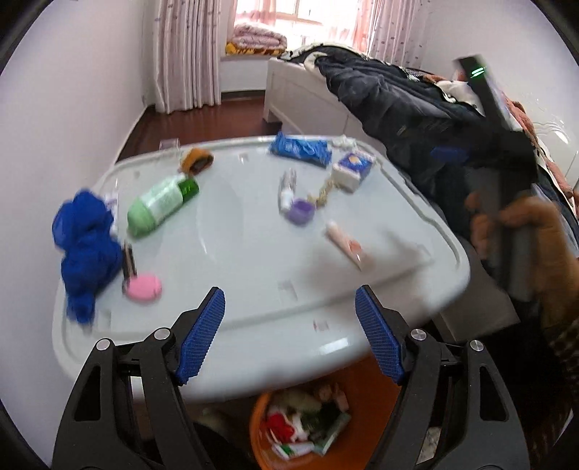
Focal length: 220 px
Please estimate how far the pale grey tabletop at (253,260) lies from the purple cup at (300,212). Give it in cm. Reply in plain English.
The 3D distance between the pale grey tabletop at (253,260) and the purple cup at (300,212) comes to 9.7 cm.
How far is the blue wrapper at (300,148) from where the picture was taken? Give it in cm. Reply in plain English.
The camera is separated from the blue wrapper at (300,148) by 41.6 cm.
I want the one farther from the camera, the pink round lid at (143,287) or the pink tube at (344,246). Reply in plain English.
Of the pair the pink round lid at (143,287) and the pink tube at (344,246), the one farther out is the pink tube.
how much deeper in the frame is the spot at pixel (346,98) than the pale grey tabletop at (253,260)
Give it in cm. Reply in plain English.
The range offset of the spot at pixel (346,98) beyond the pale grey tabletop at (253,260) is 26.8 cm.
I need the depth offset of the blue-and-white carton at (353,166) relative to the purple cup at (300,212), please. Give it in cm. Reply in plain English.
The blue-and-white carton at (353,166) sits deeper in the scene than the purple cup at (300,212), by 7.1 cm.
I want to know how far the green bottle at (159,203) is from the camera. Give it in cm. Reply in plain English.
The camera sees the green bottle at (159,203) at a depth of 26.4 cm.
